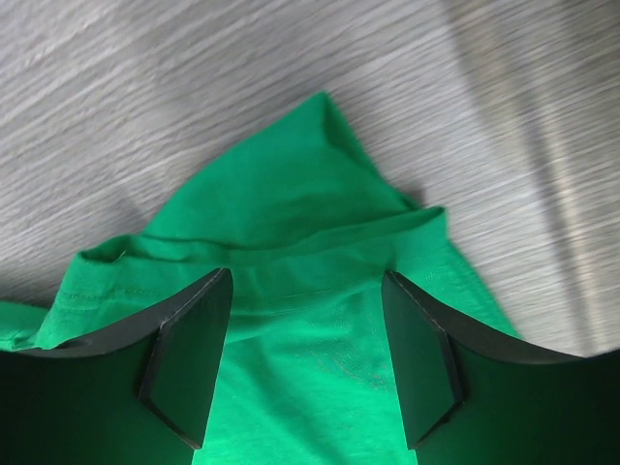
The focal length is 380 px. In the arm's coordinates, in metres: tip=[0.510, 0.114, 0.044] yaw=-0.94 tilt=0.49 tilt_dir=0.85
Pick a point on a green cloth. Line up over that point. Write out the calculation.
Green cloth: at (294, 210)
Where the gripper would land: (309, 258)
Offset right in the picture ≈ -0.007 m
Offset up in the picture ≈ 0.021 m
Picture right, in the arm's axes = (cos(yaw), sin(yaw)) = (cos(-0.94), sin(-0.94)) = (0.590, -0.808)
Picture up, in the arm's axes = (-sin(yaw), cos(yaw)) = (0.808, 0.590)
Move = offset right · picture right + offset up · picture up = -0.007 · (0.590, -0.808) + 0.021 · (0.808, 0.590) = (0.013, 0.018) m
Target = tip + move = (0.510, 0.114) + (0.013, 0.018) = (0.523, 0.132) m
Length of the move = √(0.013² + 0.018²) = 0.022 m
Lined up before the move (within 0.02 m)? 0.022 ≥ 0.02, so no
